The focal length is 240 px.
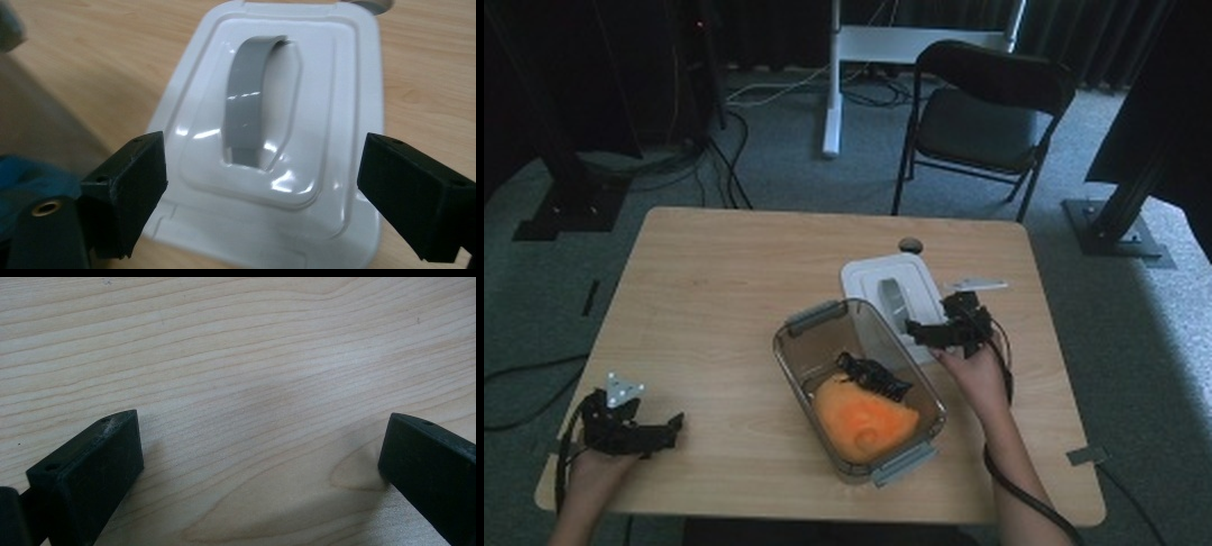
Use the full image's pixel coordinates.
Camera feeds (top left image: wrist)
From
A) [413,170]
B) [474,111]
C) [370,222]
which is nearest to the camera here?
[413,170]

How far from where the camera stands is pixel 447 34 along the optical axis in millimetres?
211

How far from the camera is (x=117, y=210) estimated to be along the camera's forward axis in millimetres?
65

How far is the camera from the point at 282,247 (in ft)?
0.483

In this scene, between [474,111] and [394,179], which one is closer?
[394,179]

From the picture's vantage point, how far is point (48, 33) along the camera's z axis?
11.77 inches

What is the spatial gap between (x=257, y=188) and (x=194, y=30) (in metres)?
0.187

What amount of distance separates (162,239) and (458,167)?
7.78 inches

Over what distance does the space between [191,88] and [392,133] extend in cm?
16.3

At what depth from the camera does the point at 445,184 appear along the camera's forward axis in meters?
0.063

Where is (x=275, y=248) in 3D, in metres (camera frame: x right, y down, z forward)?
(0.023, 0.070, 0.148)

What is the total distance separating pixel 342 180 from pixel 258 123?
6.8 cm

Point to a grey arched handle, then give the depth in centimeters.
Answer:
(251, 101), 15.3 centimeters

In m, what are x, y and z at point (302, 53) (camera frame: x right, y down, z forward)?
(0.057, -0.072, 0.215)

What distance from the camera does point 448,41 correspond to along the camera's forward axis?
0.207 meters

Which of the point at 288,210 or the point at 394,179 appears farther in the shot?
the point at 288,210

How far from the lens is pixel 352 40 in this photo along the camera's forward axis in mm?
214

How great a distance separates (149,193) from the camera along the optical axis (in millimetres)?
84
